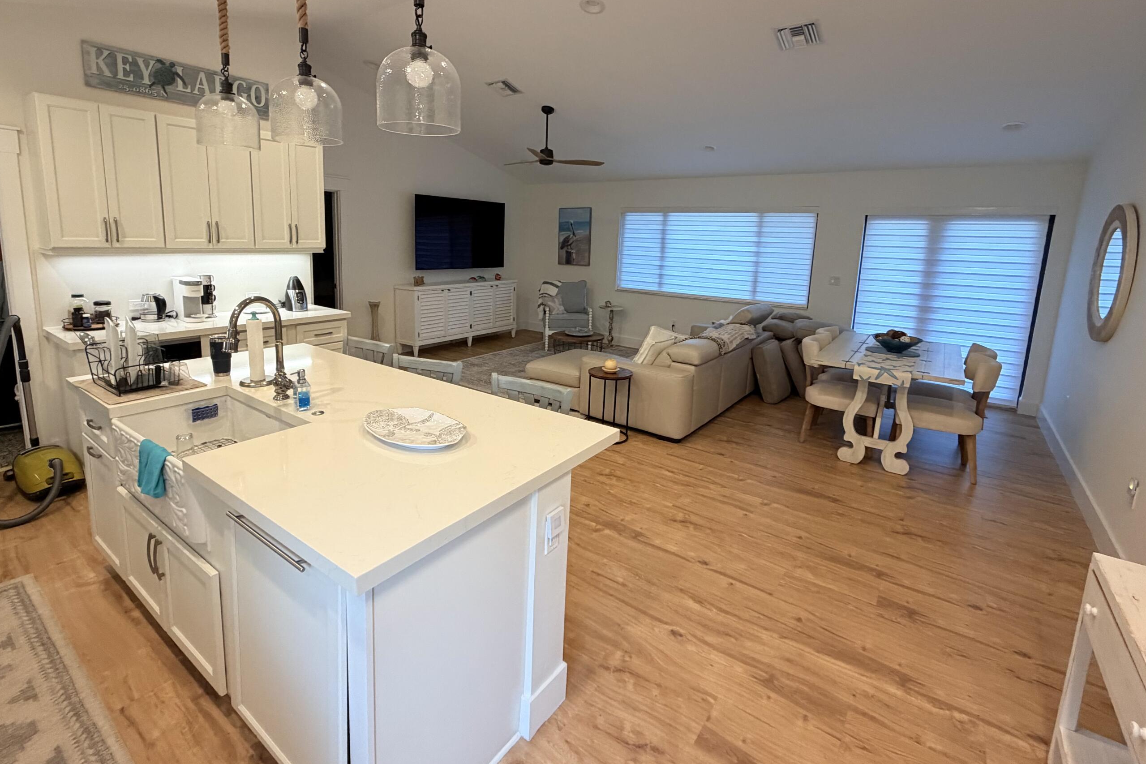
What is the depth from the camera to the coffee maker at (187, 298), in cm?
412.6
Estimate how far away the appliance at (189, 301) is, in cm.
412.6
